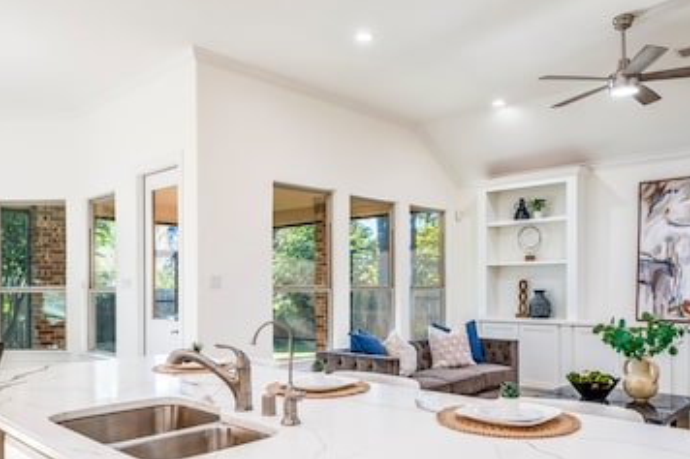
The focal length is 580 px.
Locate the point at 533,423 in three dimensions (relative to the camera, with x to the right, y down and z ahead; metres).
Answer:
(0.51, 0.53, 1.51)

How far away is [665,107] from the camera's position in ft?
17.1

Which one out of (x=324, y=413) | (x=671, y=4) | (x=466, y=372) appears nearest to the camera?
(x=324, y=413)

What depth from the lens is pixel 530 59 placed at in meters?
4.66

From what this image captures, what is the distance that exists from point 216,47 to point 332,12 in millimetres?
1027

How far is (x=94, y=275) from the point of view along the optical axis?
19.2 feet

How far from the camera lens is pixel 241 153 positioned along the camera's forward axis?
4764 millimetres

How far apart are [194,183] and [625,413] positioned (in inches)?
138

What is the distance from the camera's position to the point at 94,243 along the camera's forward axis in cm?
592

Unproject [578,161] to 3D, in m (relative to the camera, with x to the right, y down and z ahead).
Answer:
(2.48, -0.70, 6.22)

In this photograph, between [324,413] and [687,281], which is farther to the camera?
[687,281]

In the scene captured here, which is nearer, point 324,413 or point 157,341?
point 324,413

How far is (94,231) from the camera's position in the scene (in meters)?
5.95

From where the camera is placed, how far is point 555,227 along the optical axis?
6486 mm

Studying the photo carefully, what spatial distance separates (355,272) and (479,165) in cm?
203

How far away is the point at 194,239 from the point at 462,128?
3.23 metres

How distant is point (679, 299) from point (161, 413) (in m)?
5.08

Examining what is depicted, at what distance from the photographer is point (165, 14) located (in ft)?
13.3

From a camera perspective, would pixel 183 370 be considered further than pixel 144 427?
Yes

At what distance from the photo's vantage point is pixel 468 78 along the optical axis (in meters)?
5.08

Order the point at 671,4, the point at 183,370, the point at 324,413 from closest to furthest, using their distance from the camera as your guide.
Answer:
the point at 324,413 → the point at 183,370 → the point at 671,4

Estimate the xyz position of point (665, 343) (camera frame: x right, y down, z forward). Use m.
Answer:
(1.85, 0.66, 3.24)

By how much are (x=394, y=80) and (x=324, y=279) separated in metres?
1.87
